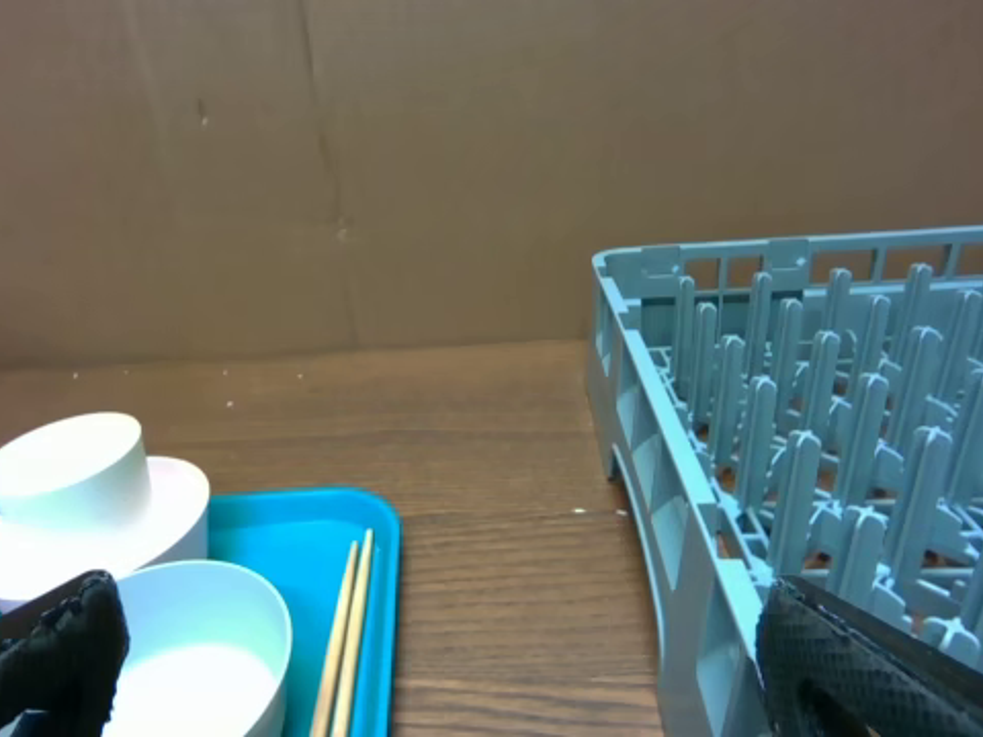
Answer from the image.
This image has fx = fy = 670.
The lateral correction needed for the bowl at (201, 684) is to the left.
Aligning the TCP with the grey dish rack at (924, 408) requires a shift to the right.
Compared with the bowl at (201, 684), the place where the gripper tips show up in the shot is higher.
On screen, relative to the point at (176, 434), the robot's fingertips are lower.
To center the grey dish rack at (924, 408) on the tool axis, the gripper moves 287 millimetres to the right and 114 millimetres down.
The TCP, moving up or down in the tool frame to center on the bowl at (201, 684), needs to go 187 millimetres down.
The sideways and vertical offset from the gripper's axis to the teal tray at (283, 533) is 96 millimetres to the left and 188 millimetres down.
